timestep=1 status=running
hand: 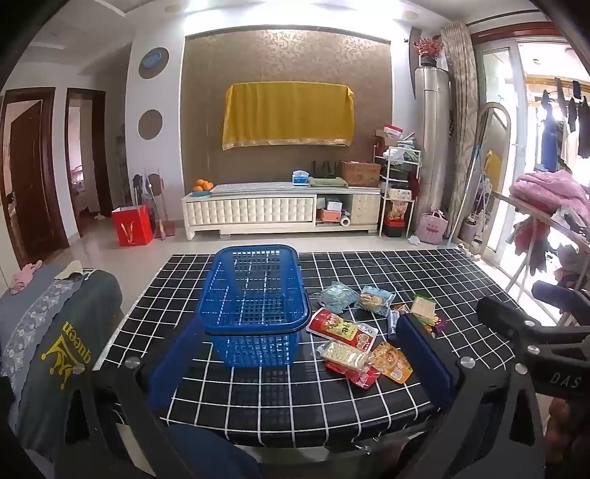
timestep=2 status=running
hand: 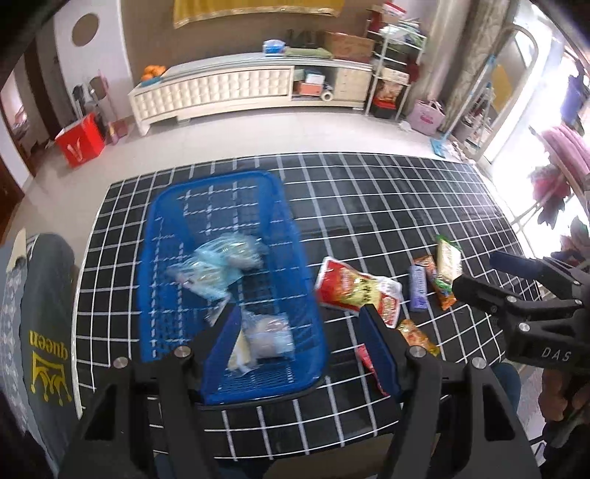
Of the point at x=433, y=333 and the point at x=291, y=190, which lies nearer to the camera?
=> The point at x=433, y=333.
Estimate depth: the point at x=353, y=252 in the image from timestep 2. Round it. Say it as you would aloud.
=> Thirty-eight centimetres.
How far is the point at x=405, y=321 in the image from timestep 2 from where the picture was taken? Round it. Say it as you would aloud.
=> Thirty-one centimetres.
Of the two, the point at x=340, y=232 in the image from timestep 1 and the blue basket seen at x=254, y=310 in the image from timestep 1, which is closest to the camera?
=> The blue basket seen at x=254, y=310 in the image from timestep 1.
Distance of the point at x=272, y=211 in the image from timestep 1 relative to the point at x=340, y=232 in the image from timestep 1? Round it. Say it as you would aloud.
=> Sixty-five centimetres.
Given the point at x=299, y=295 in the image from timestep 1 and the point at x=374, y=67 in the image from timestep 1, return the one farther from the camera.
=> The point at x=374, y=67 in the image from timestep 1.
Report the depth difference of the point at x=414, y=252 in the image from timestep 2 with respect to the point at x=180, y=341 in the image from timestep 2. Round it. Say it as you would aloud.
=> Eleven centimetres.
